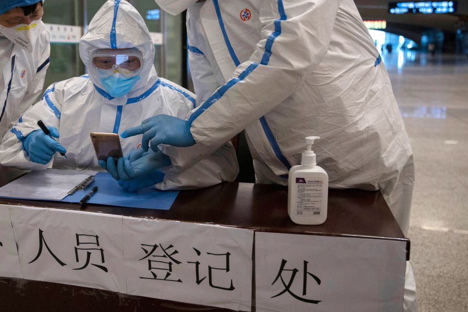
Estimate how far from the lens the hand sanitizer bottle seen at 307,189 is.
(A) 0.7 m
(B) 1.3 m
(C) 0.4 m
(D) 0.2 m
B
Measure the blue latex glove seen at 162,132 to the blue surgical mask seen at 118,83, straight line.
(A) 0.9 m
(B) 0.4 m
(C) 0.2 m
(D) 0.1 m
B
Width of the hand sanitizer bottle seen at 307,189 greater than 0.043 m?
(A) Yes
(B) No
A
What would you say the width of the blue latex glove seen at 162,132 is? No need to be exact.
0.1 m
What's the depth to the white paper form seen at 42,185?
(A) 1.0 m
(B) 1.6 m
B
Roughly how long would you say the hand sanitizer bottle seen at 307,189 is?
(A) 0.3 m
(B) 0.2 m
B
